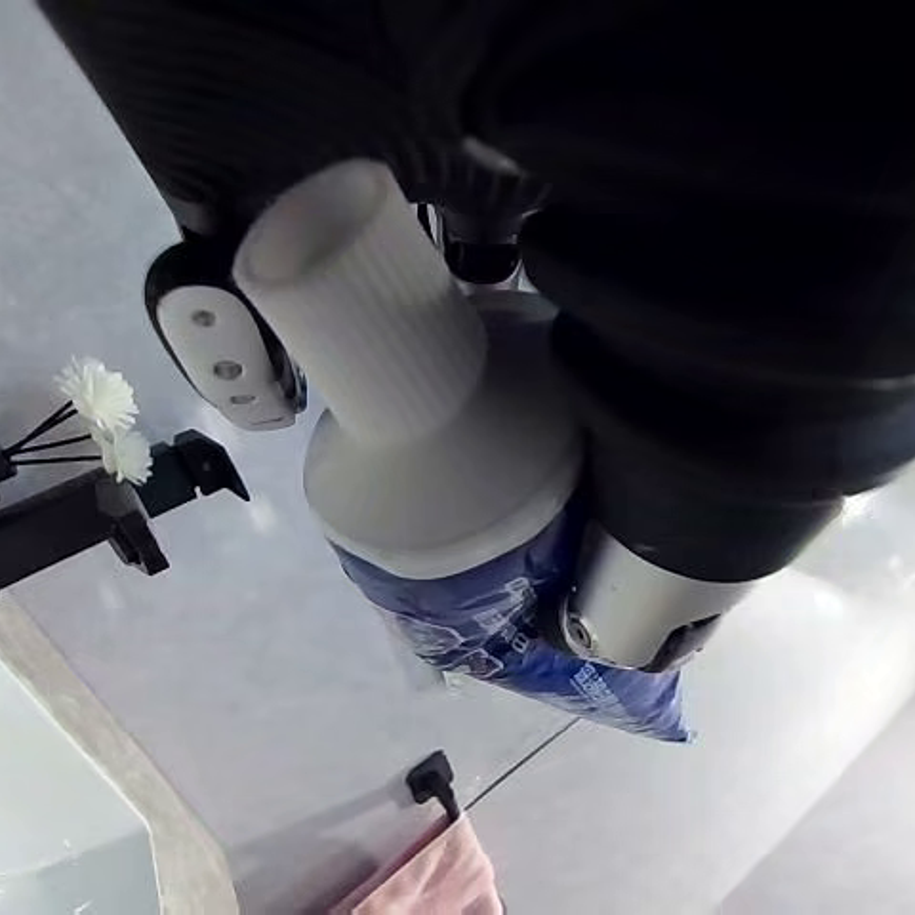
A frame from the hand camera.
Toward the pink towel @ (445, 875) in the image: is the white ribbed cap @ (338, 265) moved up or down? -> down
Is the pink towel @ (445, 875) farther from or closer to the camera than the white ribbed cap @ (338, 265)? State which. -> farther
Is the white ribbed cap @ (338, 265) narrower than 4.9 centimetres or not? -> yes
